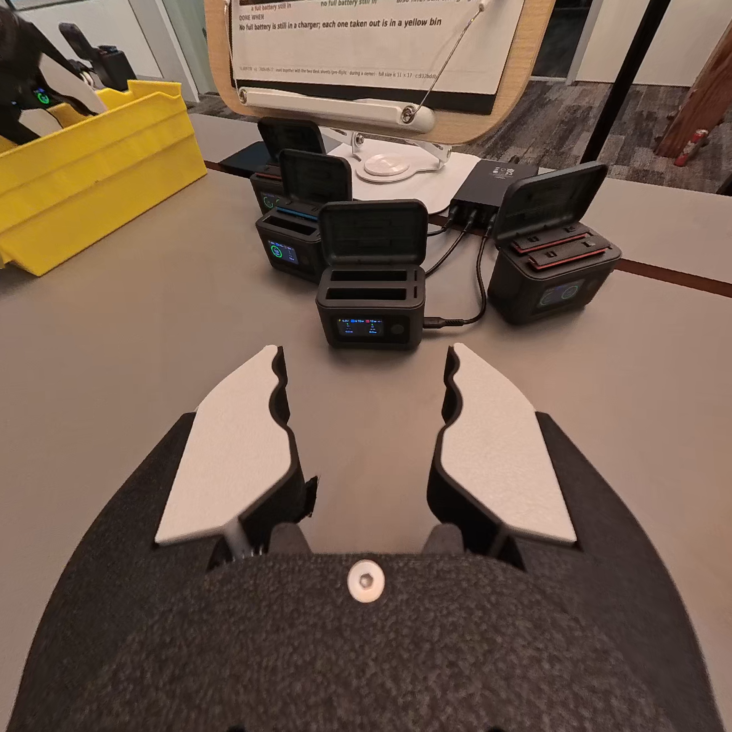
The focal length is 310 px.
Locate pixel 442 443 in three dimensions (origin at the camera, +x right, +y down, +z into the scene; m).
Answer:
(0.020, 0.020, 0.079)

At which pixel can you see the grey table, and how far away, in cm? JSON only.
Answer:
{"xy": [119, 356], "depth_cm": 26.5}

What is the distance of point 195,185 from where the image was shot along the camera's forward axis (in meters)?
0.452

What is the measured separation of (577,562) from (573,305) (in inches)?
9.46

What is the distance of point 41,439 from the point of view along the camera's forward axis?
22.3 cm

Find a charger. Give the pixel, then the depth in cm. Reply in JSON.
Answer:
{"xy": [370, 293], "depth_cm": 22.0}

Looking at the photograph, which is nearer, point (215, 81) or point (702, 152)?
point (215, 81)

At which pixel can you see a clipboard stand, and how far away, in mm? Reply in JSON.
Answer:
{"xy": [356, 59], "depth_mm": 262}

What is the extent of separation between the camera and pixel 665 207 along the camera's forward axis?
0.325 meters

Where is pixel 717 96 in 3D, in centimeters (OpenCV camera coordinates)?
(178.5, -136.8, 156.0)

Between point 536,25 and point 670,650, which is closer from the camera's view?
point 670,650

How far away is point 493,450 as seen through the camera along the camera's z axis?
0.254 feet

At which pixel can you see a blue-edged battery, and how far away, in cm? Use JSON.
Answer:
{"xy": [297, 210], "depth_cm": 27.7}

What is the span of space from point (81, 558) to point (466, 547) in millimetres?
77

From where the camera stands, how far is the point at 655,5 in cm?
84.9

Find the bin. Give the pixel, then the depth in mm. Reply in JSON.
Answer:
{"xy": [99, 166], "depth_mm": 349}

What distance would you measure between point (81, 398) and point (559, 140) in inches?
111.69

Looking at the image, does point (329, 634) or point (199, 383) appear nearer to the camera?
point (329, 634)

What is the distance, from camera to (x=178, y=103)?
1.295 feet

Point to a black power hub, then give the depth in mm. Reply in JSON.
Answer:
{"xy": [495, 186], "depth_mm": 328}

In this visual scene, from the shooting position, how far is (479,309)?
0.263 m

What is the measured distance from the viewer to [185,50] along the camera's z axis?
3.113m

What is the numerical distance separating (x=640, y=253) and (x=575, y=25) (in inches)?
189.63
